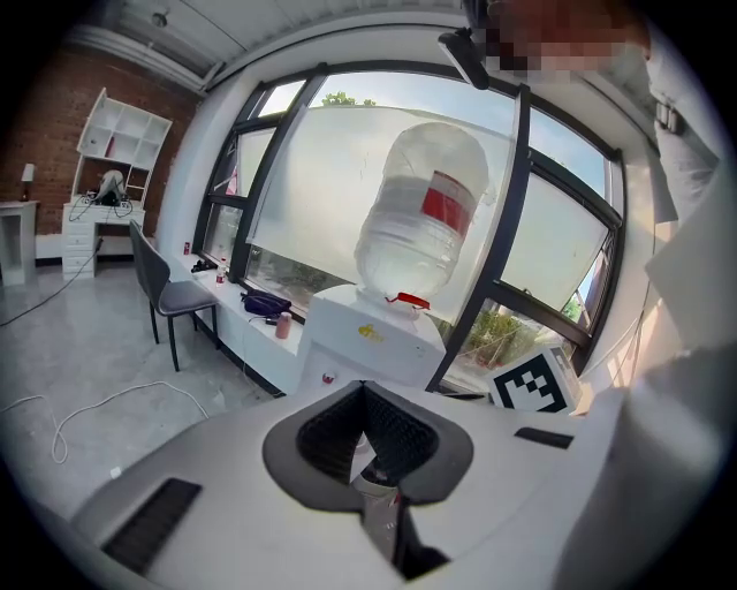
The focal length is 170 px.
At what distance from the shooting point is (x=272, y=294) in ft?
3.83

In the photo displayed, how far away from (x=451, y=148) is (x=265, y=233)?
1379 mm

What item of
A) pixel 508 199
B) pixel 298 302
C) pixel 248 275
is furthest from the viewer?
pixel 248 275

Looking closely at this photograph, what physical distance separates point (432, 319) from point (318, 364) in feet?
2.47

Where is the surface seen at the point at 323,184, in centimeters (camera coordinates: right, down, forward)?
(-28.6, -74.2, 104.1)

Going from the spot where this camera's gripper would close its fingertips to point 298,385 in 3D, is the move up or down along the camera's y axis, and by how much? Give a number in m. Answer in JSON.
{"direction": "down", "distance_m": 0.183}

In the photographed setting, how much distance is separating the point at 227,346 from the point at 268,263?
696 millimetres

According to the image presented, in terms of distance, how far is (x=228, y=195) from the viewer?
130.8 centimetres

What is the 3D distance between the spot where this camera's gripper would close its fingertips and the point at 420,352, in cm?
23.5

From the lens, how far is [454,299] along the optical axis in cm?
89.6

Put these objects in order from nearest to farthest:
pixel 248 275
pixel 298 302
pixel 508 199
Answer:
pixel 508 199 < pixel 298 302 < pixel 248 275

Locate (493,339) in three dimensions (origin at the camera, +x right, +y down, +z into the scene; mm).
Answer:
(772, 271, 891)

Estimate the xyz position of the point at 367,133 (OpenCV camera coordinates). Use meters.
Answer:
(0.017, -1.084, 0.913)

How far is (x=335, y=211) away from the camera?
40.81 inches

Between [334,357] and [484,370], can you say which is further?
[484,370]

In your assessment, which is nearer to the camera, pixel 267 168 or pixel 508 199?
pixel 508 199

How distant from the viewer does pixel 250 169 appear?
1308 mm

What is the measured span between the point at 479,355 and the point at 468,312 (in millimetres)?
370

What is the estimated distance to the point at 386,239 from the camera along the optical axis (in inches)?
13.37

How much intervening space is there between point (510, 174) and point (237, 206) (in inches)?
80.43

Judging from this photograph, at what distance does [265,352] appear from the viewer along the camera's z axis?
87.0 cm

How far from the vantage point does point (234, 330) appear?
0.94 metres

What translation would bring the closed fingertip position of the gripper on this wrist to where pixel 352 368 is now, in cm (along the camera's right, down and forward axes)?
(-3.6, 11.3, 26.2)

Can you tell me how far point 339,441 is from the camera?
78mm

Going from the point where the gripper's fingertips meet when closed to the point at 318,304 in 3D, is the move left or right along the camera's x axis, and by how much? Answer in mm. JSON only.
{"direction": "left", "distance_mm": 106}

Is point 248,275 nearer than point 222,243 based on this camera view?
Yes

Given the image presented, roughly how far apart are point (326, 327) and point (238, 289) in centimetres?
125.8
